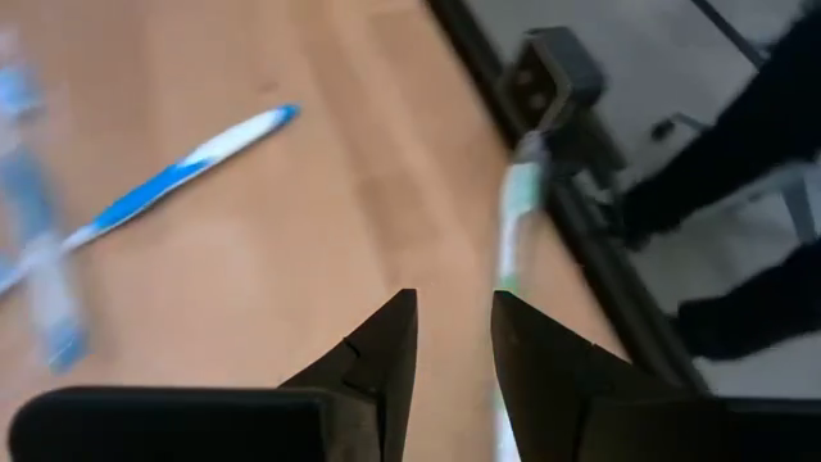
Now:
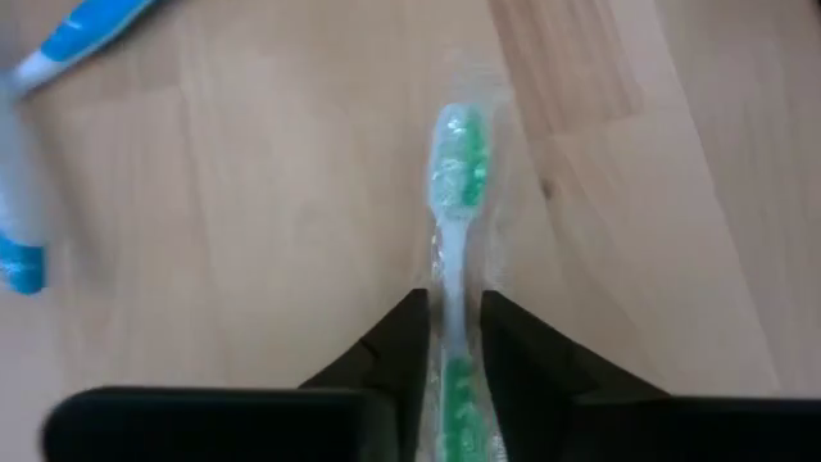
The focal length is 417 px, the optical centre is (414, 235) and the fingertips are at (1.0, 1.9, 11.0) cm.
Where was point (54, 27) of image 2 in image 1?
[103, 209]
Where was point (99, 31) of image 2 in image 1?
[129, 211]
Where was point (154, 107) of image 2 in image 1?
[157, 253]
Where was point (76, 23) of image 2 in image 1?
[118, 206]
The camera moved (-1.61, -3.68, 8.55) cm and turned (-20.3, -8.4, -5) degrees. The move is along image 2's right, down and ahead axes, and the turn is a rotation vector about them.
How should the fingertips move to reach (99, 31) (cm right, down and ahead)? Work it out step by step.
Same point in image 1: (129, 211)
Lens distortion: small
Corrected for the turn = (129, 211) rotated by (20.3, 8.4, 5) degrees = (199, 39)
Shift in x = 199 - 99 = 100 px
Pixels from centre = 199 - 414 = -215 px
Depth = (focal length * move right - pixels from centre * move ahead) / shift = (417 * (-1.61) - (-215) * 8.55) / 100 = (-671.37 - (-1838.25)) / 100 = 1166.88 / 100 = 11.7 cm
Right of the camera ≈ -9.0 cm
Down from the camera ≈ -5.8 cm
Offset = (right, down, depth) - fingertips = (-9.0, -5.8, 11.7) - (1.0, 1.9, 11.0) = (-10.0, -7.7, 0.7) cm
Between the fingers? no
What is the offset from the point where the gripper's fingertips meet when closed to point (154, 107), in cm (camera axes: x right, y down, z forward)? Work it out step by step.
Same point in image 1: (157, 253)
Lens distortion: small
Corrected for the turn = (157, 253) rotated by (20.3, 8.4, 5) degrees = (229, 85)
Shift in x = 229 - 154 = 75 px
Pixels from centre = 229 - 414 = -185 px
Depth = (focal length * move right - pixels from centre * move ahead) / shift = (417 * (-1.61) - (-185) * 8.55) / 75 = (-671.37 - (-1581.75)) / 75 = 910.38 / 75 = 12.1 cm
Right of the camera ≈ -7.7 cm
Down from the camera ≈ -3.8 cm
Offset = (right, down, depth) - fingertips = (-7.7, -3.8, 12.1) - (1.0, 1.9, 11.0) = (-8.7, -5.7, 1.1) cm
Between the fingers? no
